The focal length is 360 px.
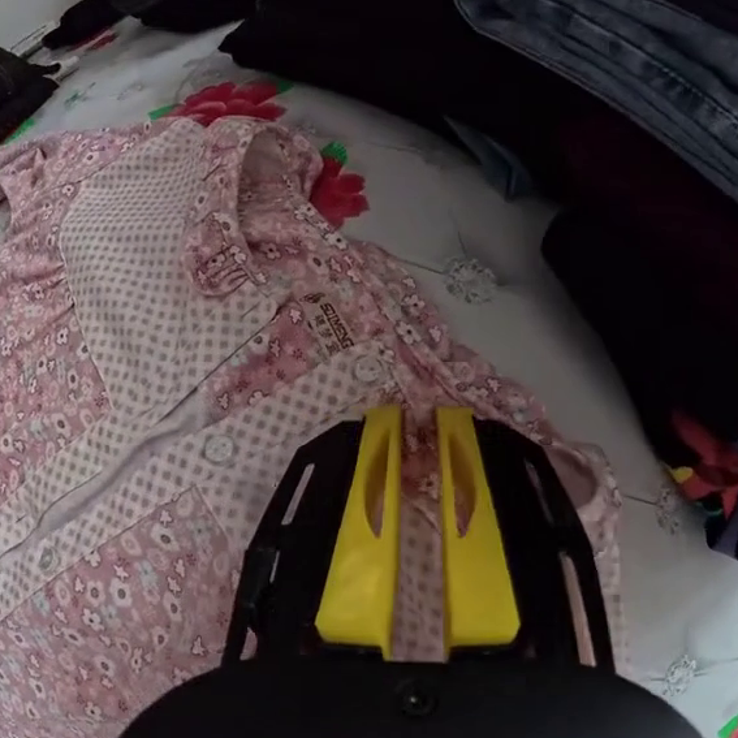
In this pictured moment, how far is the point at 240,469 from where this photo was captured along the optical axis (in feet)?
0.499

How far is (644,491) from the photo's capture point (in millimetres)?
156

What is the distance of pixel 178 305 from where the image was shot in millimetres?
183

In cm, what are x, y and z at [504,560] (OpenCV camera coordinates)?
(2.7, 3.8, 6.3)

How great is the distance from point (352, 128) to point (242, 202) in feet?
0.423

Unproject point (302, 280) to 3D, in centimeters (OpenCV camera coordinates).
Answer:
(-3.4, -4.6, 18.6)

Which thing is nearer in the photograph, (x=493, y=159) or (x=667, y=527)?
(x=667, y=527)

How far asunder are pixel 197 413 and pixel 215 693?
13.9 centimetres

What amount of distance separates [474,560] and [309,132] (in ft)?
1.002

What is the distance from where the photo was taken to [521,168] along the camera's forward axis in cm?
22.4

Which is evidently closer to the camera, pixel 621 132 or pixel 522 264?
pixel 621 132

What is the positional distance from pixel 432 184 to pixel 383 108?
4.16 inches

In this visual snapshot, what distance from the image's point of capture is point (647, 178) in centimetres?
13.5

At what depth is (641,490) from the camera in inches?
6.18

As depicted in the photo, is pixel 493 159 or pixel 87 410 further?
pixel 493 159

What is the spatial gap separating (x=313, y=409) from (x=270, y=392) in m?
0.022

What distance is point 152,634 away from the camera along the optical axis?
0.124 meters

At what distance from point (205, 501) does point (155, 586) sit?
4.8cm

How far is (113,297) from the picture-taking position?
186 mm

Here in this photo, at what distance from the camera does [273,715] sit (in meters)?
0.037

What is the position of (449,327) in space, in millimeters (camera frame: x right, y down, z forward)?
(43, -23, 192)
